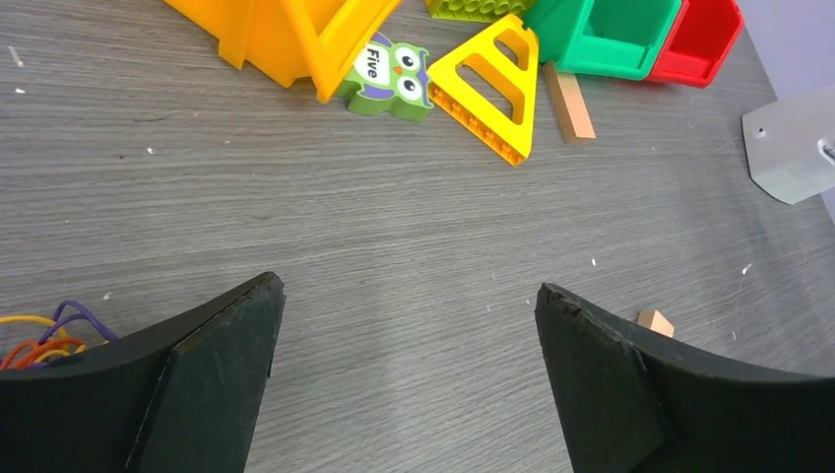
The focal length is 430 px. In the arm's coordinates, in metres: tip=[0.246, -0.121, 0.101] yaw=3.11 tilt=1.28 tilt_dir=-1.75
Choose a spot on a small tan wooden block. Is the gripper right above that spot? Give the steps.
Small tan wooden block: pixel (651, 315)
Where the gripper would land: (333, 327)
Gap right in the image ≈ 0.251 m
Gap up in the image ≈ 0.026 m
Image right, in the arm's axes = (cos(yaw), sin(yaw)) = (cos(3.11), sin(3.11)) = (-1.000, 0.032)
Image up, in the arm's axes = (-sin(yaw), cos(yaw)) = (-0.032, -1.000)
Move = gap right × image right + gap up × image up = 0.251 × (-1.000, 0.032) + 0.026 × (-0.032, -1.000) = (-0.252, -0.018) m
Goal = tip + move = (0.246, -0.121) + (-0.252, -0.018) = (-0.006, -0.139) m
Length of the move = √((-0.252)² + (-0.018)²) = 0.253 m
Lined up (within 0.02 m)? 0.253 ≥ 0.02, so no
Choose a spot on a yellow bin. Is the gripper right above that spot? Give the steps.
Yellow bin: pixel (299, 38)
Where the gripper would land: (333, 327)
Gap right in the image ≈ -0.044 m
Gap up in the image ≈ 0.124 m
Image right, in the arm's axes = (cos(yaw), sin(yaw)) = (cos(3.11), sin(3.11)) = (-1.000, 0.032)
Image up, in the arm's axes = (-sin(yaw), cos(yaw)) = (-0.032, -1.000)
Move = gap right × image right + gap up × image up = -0.044 × (-1.000, 0.032) + 0.124 × (-0.032, -1.000) = (0.040, -0.125) m
Goal = tip + move = (0.246, -0.121) + (0.040, -0.125) = (0.286, -0.246) m
Length of the move = √(0.040² + (-0.125)²) = 0.131 m
Lined up (within 0.02 m)? 0.131 ≥ 0.02, so no
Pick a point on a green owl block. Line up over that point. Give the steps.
Green owl block: pixel (384, 86)
Where the gripper would land: (333, 327)
Gap right in the image ≈ 0.014 m
Gap up in the image ≈ 0.147 m
Image right, in the arm's axes = (cos(yaw), sin(yaw)) = (cos(3.11), sin(3.11)) = (-1.000, 0.032)
Image up, in the arm's axes = (-sin(yaw), cos(yaw)) = (-0.032, -1.000)
Move = gap right × image right + gap up × image up = 0.014 × (-1.000, 0.032) + 0.147 × (-0.032, -1.000) = (-0.019, -0.147) m
Goal = tip + move = (0.246, -0.121) + (-0.019, -0.147) = (0.227, -0.268) m
Length of the move = √((-0.019)² + (-0.147)²) = 0.148 m
Lined up before the move (within 0.02 m)? 0.148 ≥ 0.02, so no
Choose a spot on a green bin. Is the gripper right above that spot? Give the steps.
Green bin: pixel (615, 25)
Where the gripper would land: (333, 327)
Gap right in the image ≈ 0.250 m
Gap up in the image ≈ 0.306 m
Image right, in the arm's axes = (cos(yaw), sin(yaw)) = (cos(3.11), sin(3.11)) = (-1.000, 0.032)
Image up, in the arm's axes = (-sin(yaw), cos(yaw)) = (-0.032, -1.000)
Move = gap right × image right + gap up × image up = 0.250 × (-1.000, 0.032) + 0.306 × (-0.032, -1.000) = (-0.260, -0.298) m
Goal = tip + move = (0.246, -0.121) + (-0.260, -0.298) = (-0.014, -0.419) m
Length of the move = √((-0.260)² + (-0.298)²) = 0.395 m
Lined up (within 0.02 m)? 0.395 ≥ 0.02, so no
